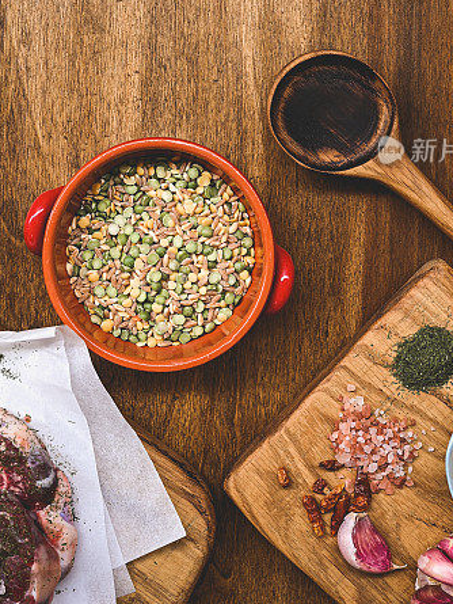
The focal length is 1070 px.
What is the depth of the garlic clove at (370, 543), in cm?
64.4
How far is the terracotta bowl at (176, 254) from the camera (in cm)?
64.5
